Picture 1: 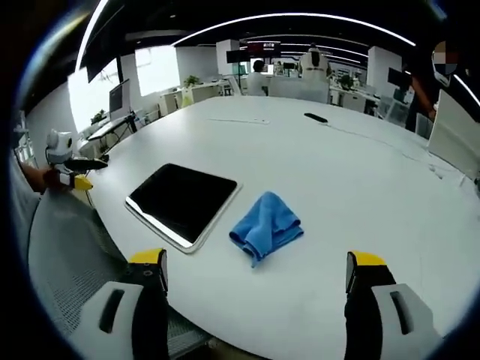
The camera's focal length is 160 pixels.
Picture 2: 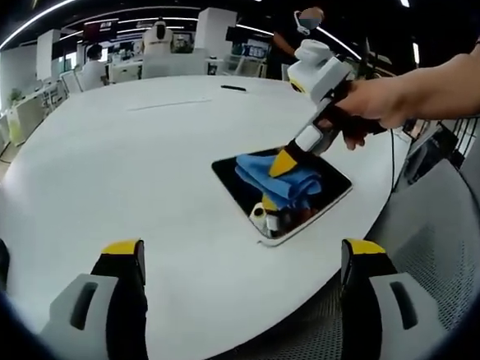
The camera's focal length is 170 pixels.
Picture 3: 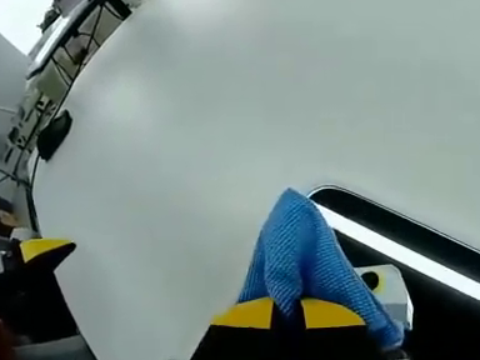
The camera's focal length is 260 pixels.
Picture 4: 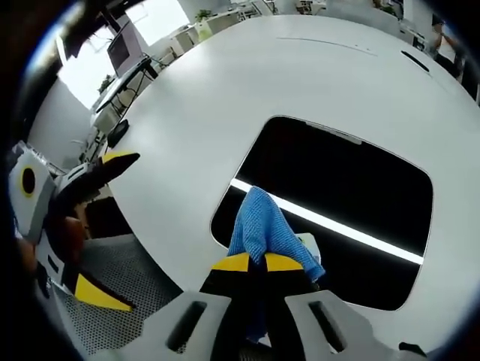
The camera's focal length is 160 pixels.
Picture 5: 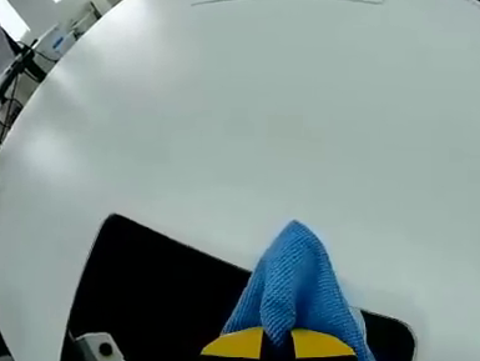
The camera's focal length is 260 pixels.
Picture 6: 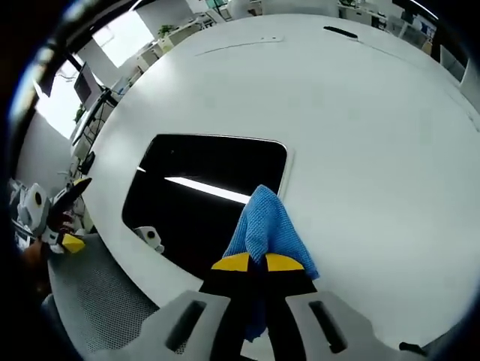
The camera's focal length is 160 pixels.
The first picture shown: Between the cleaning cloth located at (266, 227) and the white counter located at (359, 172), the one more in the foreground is the cleaning cloth.
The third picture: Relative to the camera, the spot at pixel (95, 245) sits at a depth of 0.225 m.
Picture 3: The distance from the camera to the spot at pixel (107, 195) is 0.242 m.
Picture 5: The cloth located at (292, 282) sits 0.098 m from the camera.
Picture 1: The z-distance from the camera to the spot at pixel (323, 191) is 0.267 m.
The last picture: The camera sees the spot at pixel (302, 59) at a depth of 0.213 m.
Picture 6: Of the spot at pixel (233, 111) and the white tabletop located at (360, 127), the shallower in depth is the white tabletop located at (360, 127).
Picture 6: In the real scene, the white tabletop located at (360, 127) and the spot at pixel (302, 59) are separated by 0.180 m, point to point.
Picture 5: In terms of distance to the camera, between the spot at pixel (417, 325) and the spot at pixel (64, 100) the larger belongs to the spot at pixel (64, 100).
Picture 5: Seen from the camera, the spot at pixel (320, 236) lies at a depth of 0.138 m.
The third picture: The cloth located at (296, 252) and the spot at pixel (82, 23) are 0.994 m apart.
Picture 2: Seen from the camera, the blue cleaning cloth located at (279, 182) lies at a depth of 0.240 m.
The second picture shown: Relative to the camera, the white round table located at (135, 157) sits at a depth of 0.297 m.
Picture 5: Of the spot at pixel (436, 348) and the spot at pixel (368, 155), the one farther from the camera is the spot at pixel (368, 155).
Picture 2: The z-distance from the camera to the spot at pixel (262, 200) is 0.249 m.
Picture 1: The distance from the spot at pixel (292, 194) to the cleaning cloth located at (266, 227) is 0.098 m.
